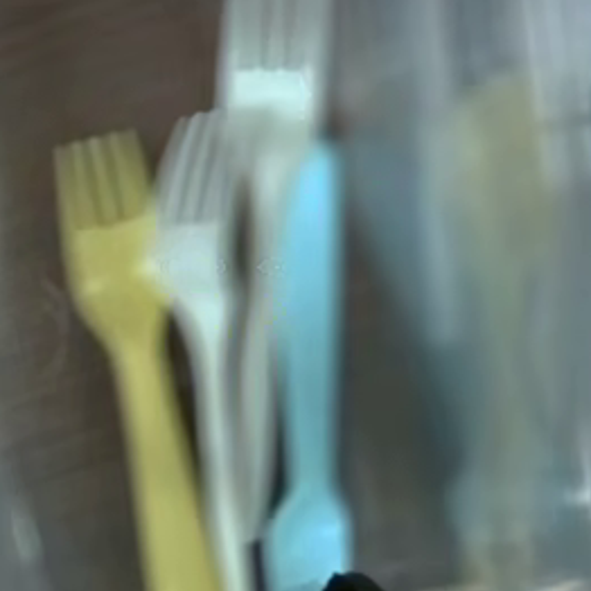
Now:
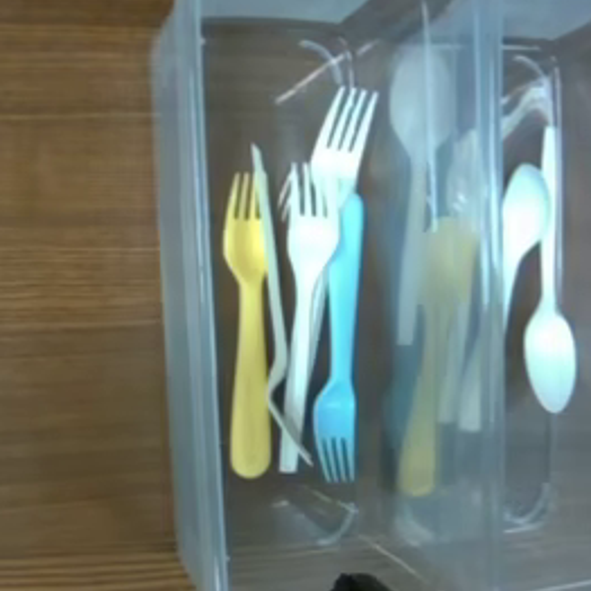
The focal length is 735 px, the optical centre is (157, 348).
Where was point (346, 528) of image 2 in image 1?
out of view
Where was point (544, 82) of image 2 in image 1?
out of view
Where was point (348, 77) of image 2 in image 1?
out of view
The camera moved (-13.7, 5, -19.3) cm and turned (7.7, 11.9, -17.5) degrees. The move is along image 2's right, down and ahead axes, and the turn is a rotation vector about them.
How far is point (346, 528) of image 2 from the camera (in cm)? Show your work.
In image 1: out of view, so can't triangulate
Estimated depth: about 42.2 cm
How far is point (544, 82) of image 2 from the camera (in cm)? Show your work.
In image 1: out of view, so can't triangulate
Estimated depth: about 42.9 cm
